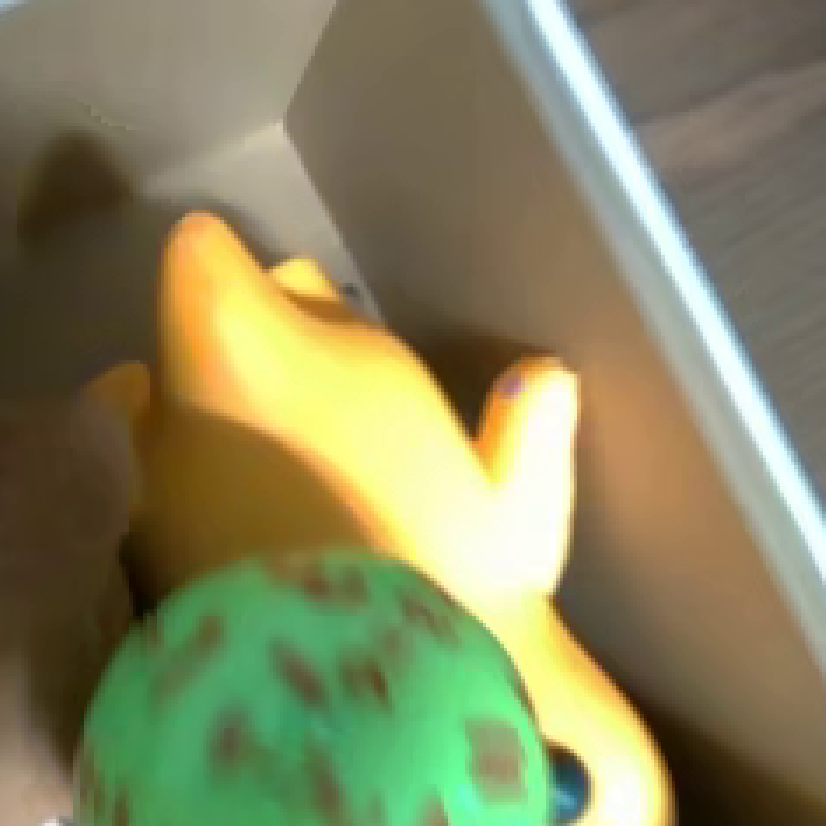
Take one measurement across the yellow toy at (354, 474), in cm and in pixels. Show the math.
True size ≈ 12.3 cm
Edges: (164, 273), (674, 813)
Apparent size = sqrt((674 - 164)^2 + (813 - 273)^2) = 743 px
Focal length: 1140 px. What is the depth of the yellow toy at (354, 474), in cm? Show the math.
Distance from the camera = focal length * true size / apparent size = 1140 * 12.3 / 743 = 18.9 cm
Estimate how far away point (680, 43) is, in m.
0.281
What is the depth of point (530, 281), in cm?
19.2
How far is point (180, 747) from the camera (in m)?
0.135
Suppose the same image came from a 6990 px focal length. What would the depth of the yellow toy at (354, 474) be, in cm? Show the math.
Distance from the camera = focal length * true size / apparent size = 6990 * 12.3 / 743 = 115.7 cm
